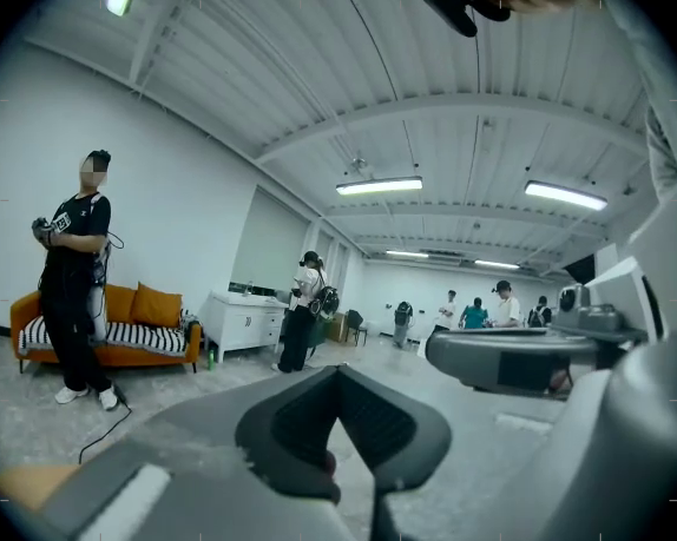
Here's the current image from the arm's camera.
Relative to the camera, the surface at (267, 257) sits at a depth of 290 centimeters.
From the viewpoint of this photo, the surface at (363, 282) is 567 centimeters away.
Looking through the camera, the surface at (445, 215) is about 260 centimeters away.
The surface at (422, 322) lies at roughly 477 centimeters from the camera.
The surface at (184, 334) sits 130 centimeters from the camera.
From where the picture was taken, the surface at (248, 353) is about 219 centimeters away.
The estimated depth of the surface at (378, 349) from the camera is 380 centimeters.
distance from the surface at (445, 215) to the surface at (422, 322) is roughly 331 centimeters
